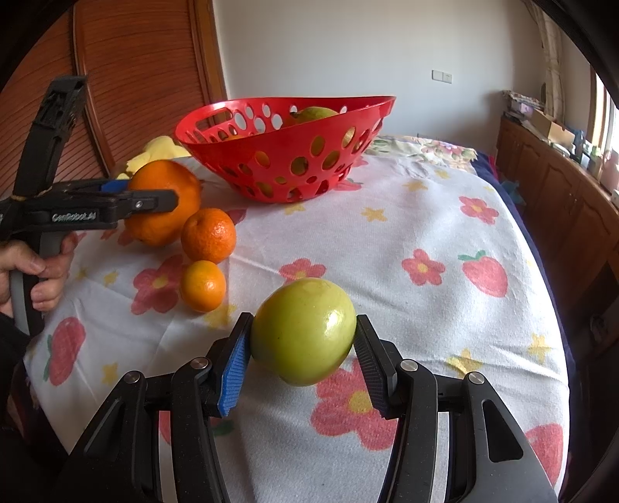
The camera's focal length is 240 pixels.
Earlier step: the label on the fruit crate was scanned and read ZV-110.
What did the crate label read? It read ZV-110.
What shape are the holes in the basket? The holes in the basket are round to oval.
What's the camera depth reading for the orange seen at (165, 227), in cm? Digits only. 18.2
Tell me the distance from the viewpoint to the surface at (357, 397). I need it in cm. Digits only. 10.7
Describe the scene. A red basket and several round fruits sit on a white cloth printed with flowers, strawberries and stars. Black gripper jaws are around a yellow-green fruit in front, while a hand holds another gripper device at the left. Wooden cabinets and a plain pale wall are in the background.
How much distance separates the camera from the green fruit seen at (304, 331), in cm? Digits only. 9.3
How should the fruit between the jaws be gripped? Close the jaws gently and evenly around its sides so it doesn't bruise or roll away.
